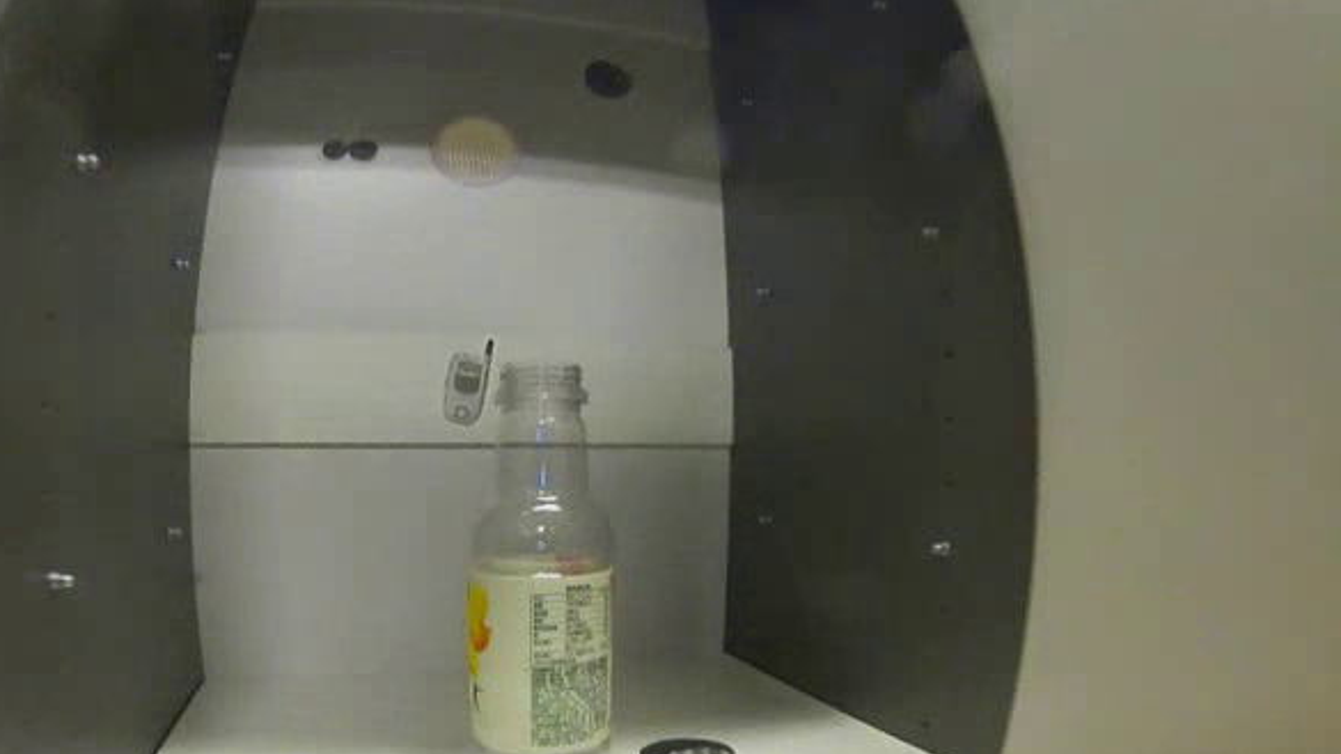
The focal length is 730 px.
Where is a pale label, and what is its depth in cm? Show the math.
Location: (537, 613)
Opposite edges: (468, 663), (610, 663)
Span in the image = 610 − 468 = 142 px
Actual span ≈ 5.7 cm
Depth = focal length × actual span ÷ span in the image = 730 × 5.7 ÷ 142 = 29.3 cm
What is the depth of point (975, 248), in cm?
25.0
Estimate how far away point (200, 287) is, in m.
0.382
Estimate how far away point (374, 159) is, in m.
0.404
